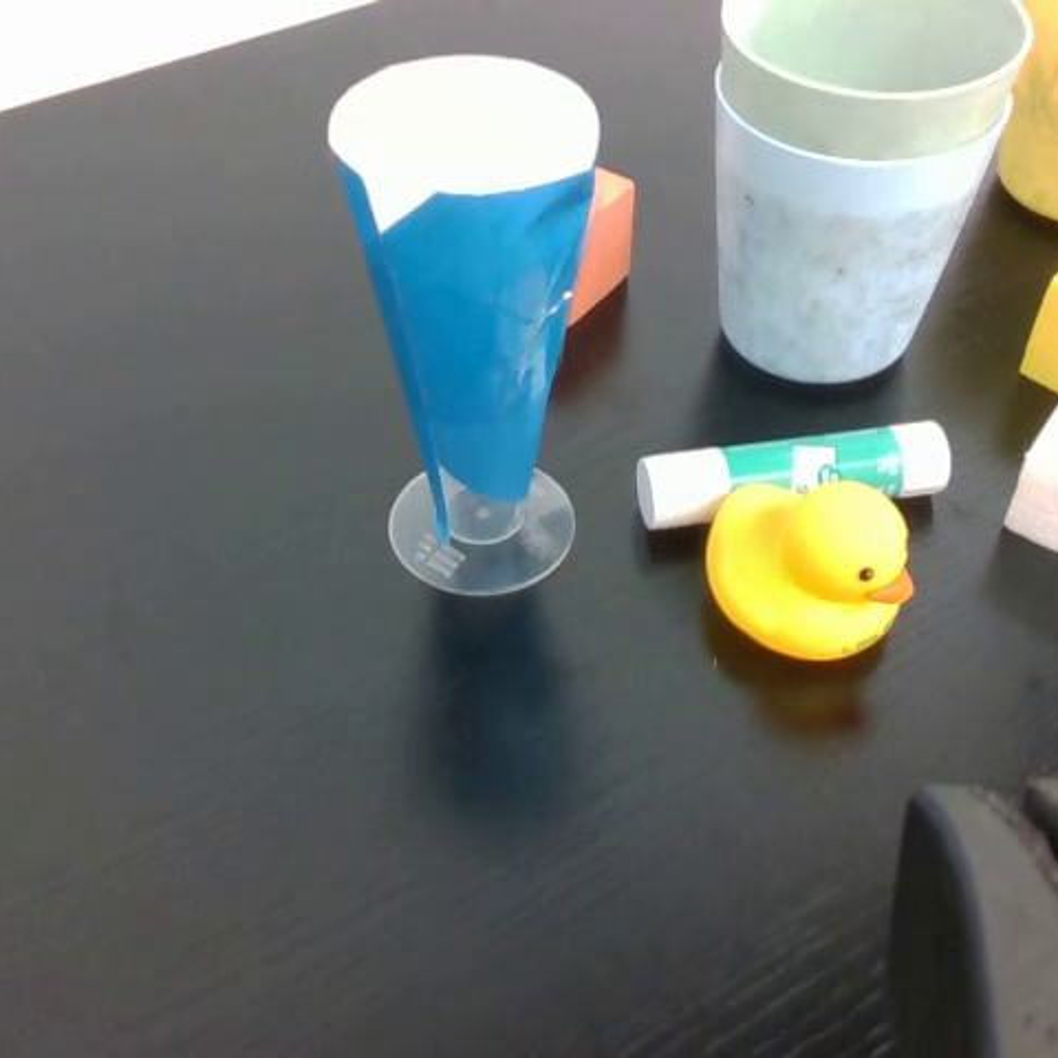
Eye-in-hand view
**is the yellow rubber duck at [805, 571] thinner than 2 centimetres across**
Nope

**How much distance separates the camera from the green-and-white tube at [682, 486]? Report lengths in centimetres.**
That's 36.9 centimetres.

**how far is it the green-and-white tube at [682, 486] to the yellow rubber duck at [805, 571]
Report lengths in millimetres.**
Somewhere around 49 millimetres.

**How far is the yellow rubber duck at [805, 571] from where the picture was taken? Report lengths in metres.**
It's roughly 0.333 metres from the lens.

